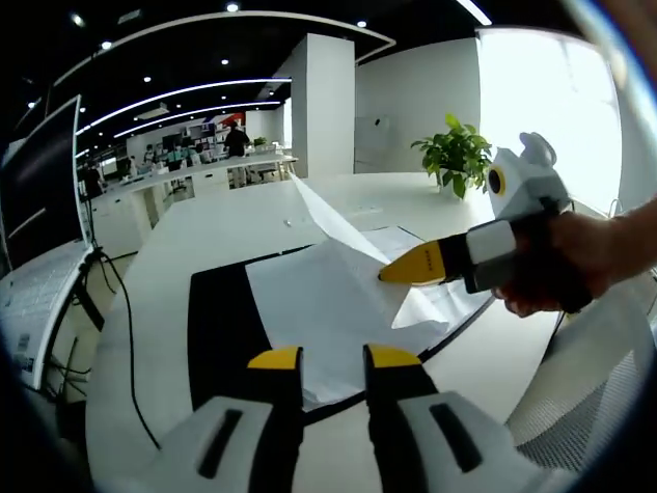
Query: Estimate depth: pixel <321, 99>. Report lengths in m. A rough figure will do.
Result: The depth is 2.44 meters.
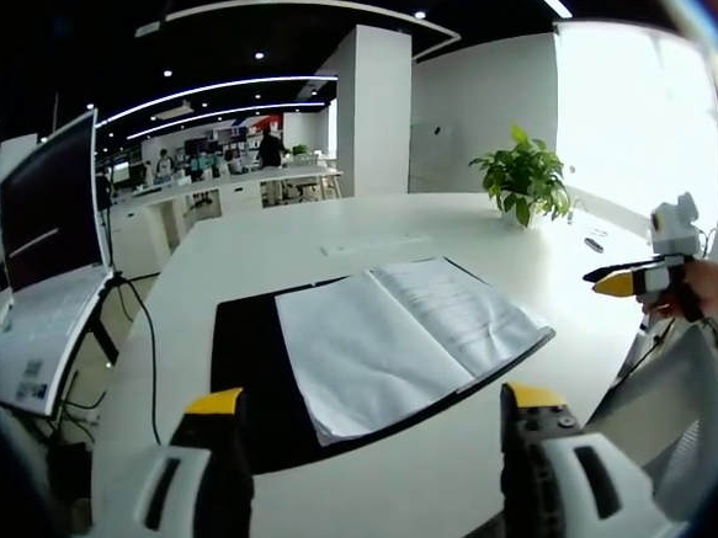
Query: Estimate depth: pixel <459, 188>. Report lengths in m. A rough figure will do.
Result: The depth is 3.01 meters.
